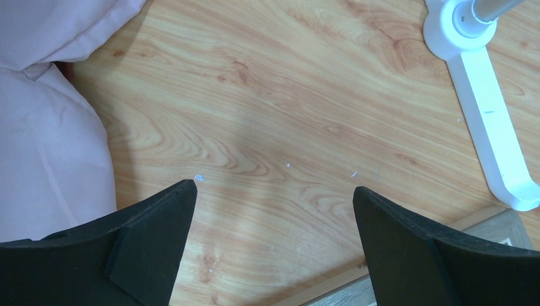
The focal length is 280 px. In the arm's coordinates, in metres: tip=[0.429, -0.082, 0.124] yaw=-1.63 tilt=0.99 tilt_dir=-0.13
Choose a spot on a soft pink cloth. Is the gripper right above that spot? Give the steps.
Soft pink cloth: pixel (56, 178)
Going straight down, the gripper lands at: (261, 188)
Gap right in the picture ≈ -0.152 m
Gap up in the picture ≈ 0.004 m
Picture right, in the arm's axes = (cos(yaw), sin(yaw)) = (cos(-1.63), sin(-1.63)) = (-0.059, -0.998)
Picture up, in the arm's axes = (-sin(yaw), cos(yaw)) = (0.998, -0.059)
Move = gap right · picture right + gap up · picture up = -0.152 · (-0.059, -0.998) + 0.004 · (0.998, -0.059) = (0.013, 0.151) m
Goal = tip + move = (0.429, -0.082) + (0.013, 0.151) = (0.442, 0.069) m
Distance to move = √(0.013² + 0.151²) = 0.152 m
Lined up (within 0.02 m)? 0.152 ≥ 0.02, so no
